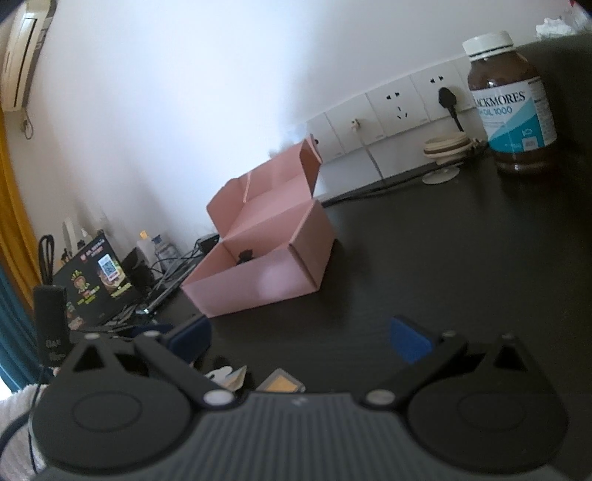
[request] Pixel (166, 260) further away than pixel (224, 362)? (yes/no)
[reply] yes
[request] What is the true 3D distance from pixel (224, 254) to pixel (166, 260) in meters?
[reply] 0.497
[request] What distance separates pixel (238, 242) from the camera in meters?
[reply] 0.400
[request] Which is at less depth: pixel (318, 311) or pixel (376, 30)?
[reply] pixel (318, 311)
